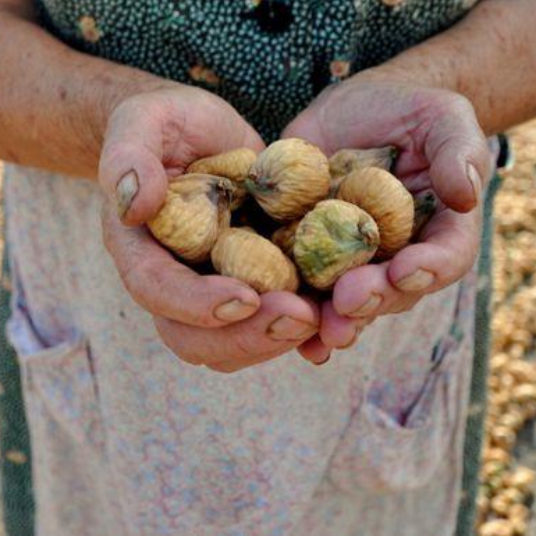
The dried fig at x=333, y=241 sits 21.9 inches from the camera.
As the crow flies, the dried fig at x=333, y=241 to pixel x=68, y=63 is 6.3 inches.
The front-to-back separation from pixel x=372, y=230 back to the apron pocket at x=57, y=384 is 5.4 inches.
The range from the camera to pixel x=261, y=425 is 25.5 inches.
